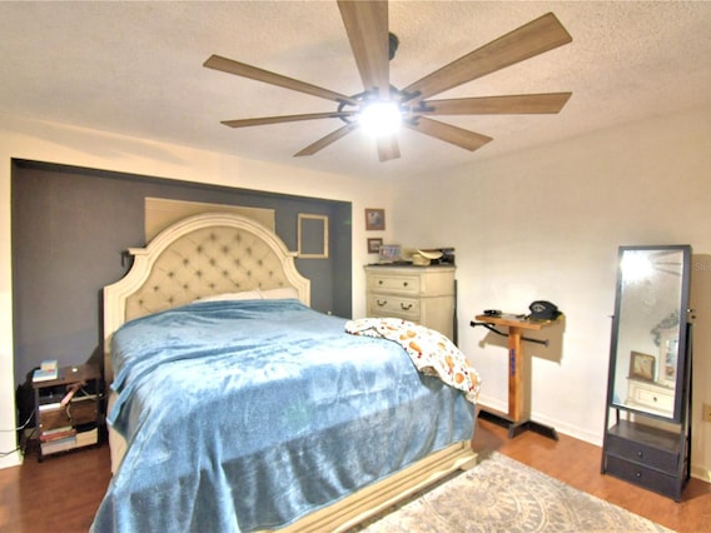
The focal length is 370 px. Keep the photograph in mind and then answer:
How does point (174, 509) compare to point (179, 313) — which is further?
point (179, 313)

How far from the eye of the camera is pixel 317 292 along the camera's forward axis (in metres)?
4.13

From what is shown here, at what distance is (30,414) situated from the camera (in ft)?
8.31

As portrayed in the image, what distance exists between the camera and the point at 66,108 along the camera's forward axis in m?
2.13

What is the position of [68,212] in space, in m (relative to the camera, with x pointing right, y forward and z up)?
(-2.15, 2.70, 0.41)

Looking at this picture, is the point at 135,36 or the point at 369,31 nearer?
the point at 369,31

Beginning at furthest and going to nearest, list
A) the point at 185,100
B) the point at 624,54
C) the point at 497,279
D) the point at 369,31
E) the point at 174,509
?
1. the point at 497,279
2. the point at 185,100
3. the point at 624,54
4. the point at 174,509
5. the point at 369,31

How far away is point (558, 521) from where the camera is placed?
189 cm

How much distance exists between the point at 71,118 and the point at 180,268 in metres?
1.28

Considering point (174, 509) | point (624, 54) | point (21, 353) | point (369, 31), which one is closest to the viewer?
point (369, 31)

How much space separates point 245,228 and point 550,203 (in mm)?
2586

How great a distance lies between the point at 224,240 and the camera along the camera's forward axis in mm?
3332

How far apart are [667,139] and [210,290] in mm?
3489

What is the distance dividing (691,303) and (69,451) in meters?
4.05

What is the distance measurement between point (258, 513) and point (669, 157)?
3.03 metres

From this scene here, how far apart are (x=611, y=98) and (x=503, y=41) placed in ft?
4.70

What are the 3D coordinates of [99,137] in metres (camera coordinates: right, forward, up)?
(-1.79, 2.54, 0.91)

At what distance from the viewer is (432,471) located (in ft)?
6.91

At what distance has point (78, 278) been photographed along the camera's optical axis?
2.75 meters

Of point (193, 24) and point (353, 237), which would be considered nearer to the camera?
point (193, 24)

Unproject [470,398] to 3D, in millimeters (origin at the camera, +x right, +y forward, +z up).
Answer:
(659, 2200, -766)

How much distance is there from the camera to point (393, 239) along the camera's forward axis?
433 cm

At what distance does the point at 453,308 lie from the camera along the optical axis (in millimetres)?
3695
